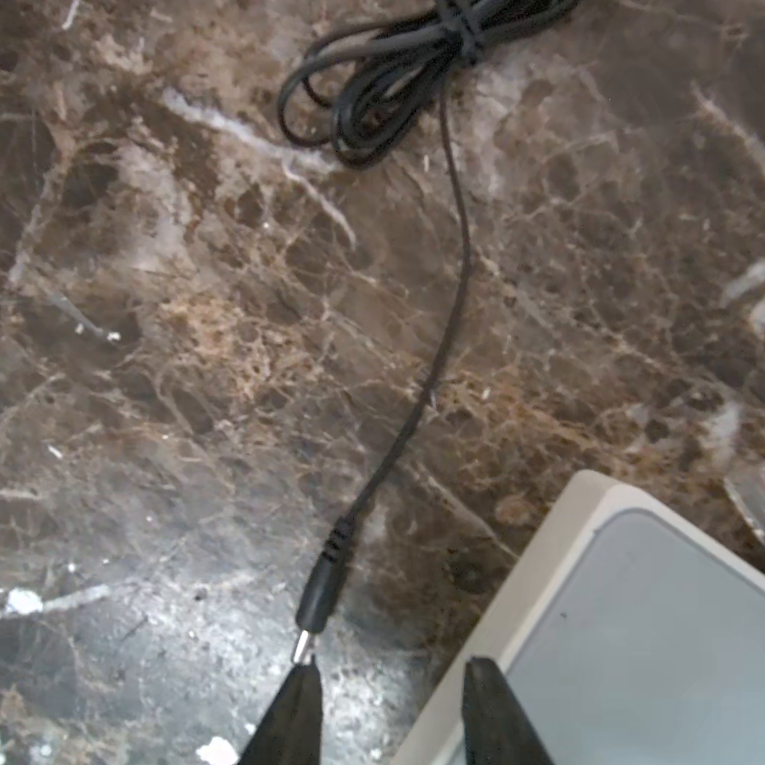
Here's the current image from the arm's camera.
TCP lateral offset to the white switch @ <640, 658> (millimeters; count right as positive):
51
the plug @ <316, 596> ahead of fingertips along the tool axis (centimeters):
3
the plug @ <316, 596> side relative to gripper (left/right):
left
